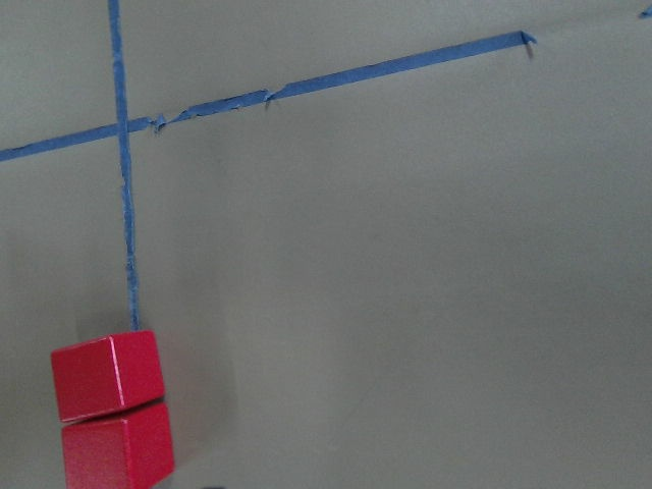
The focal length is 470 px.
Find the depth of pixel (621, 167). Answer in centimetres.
Approximately 29.8 cm
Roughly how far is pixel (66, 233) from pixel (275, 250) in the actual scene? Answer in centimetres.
Approximately 18.2 cm
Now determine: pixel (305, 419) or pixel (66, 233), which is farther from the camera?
Pixel (66, 233)
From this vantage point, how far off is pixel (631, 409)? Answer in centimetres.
Approximately 28.4 cm
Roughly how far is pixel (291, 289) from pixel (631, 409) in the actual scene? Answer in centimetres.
Approximately 22.7 cm
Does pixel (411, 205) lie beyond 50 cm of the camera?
No
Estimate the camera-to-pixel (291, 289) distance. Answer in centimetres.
Approximately 33.9 cm
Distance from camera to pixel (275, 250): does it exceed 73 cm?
No
